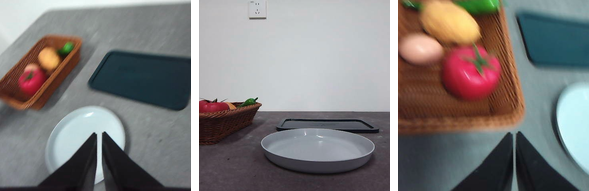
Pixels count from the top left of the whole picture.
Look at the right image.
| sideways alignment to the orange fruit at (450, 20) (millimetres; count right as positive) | -99 |
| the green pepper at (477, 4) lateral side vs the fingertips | left |
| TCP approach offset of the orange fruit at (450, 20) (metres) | 0.254 |
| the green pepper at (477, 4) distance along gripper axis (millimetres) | 316 |
